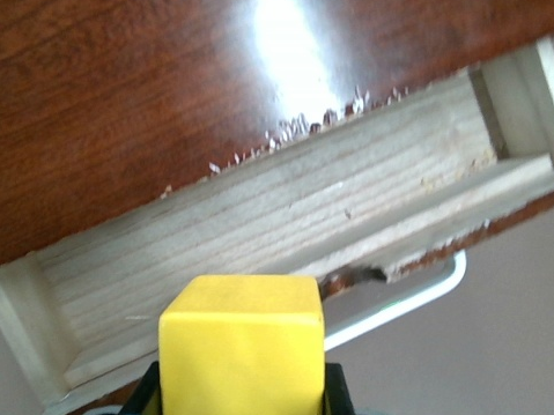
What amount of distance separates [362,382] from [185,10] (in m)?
0.360

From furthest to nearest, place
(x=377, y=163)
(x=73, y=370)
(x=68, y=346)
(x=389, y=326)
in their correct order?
(x=389, y=326) → (x=377, y=163) → (x=68, y=346) → (x=73, y=370)

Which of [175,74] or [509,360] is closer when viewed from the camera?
[175,74]

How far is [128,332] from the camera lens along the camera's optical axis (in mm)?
261

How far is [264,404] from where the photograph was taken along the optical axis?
132mm

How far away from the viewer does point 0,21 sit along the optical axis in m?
0.178

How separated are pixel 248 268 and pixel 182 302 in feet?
0.447

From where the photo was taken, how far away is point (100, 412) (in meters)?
0.137

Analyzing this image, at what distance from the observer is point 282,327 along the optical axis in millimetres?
131

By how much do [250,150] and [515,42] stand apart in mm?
132

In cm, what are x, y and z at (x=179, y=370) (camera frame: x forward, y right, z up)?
(13.2, -2.9, -4.9)

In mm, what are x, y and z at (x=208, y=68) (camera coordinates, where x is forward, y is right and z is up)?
(189, -28, 58)

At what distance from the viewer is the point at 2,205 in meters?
0.180

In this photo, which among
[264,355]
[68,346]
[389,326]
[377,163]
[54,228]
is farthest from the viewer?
[389,326]

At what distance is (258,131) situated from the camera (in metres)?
0.192

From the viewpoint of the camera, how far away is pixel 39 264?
265mm

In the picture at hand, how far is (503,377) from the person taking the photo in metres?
0.441

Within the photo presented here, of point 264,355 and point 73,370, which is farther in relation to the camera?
point 73,370

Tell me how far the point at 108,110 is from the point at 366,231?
155 mm

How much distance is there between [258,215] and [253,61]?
11.1 centimetres

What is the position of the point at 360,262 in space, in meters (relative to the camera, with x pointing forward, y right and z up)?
(0.243, 0.045, -0.030)

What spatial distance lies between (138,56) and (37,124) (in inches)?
1.93

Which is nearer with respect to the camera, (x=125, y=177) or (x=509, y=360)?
(x=125, y=177)
